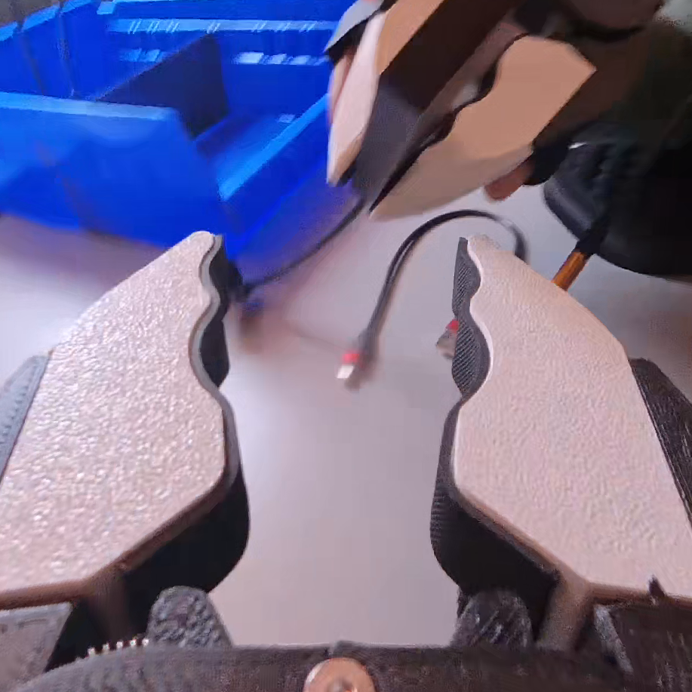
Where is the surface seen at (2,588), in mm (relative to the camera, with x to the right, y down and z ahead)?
(-34, 24, 64)

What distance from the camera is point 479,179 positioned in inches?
7.50

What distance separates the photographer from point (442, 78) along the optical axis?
160 millimetres

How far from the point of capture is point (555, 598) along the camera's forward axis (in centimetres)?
6.7

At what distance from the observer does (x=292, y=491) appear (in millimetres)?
258

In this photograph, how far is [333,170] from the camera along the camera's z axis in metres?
0.184

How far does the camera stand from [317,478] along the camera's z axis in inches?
10.27

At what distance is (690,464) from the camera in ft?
0.255

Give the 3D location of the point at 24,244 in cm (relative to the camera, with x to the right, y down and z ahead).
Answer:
(-23.0, -7.6, 43.0)

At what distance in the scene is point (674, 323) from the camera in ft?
0.951

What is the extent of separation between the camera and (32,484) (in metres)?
0.074
